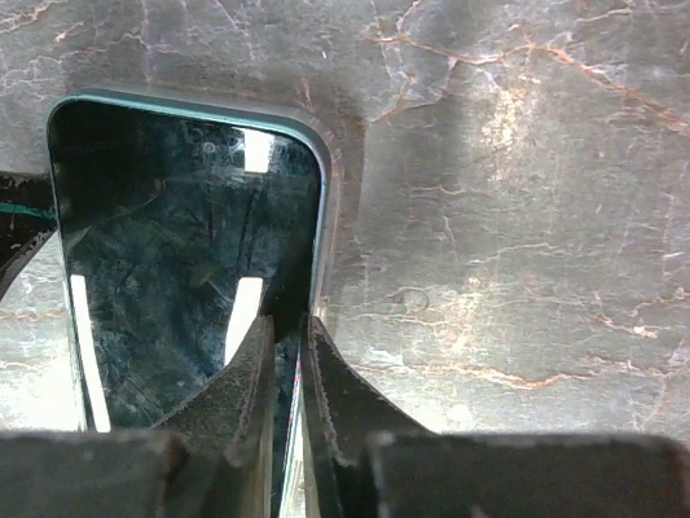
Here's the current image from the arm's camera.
Along the viewing direction, how far away is the point at column 531, row 172?
a) 10 cm b) 5 cm c) 14 cm d) 7 cm
c) 14 cm
Along the viewing direction, how far away is the point at column 578, row 84?
a) 6 cm b) 13 cm
b) 13 cm
Along the viewing direction, how far away is the point at column 194, row 240?
a) 14 cm b) 9 cm
a) 14 cm
Along the viewing direction, how far away is the point at column 514, row 130?
a) 14 cm b) 7 cm
a) 14 cm
